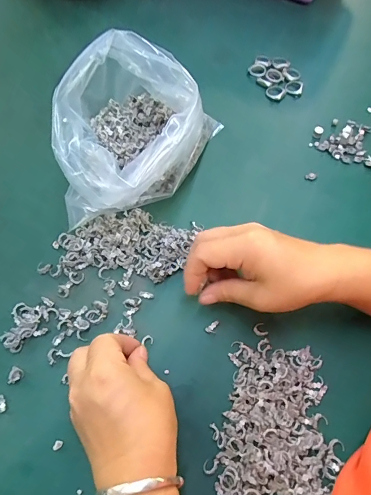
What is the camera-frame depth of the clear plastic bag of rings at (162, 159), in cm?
34.8
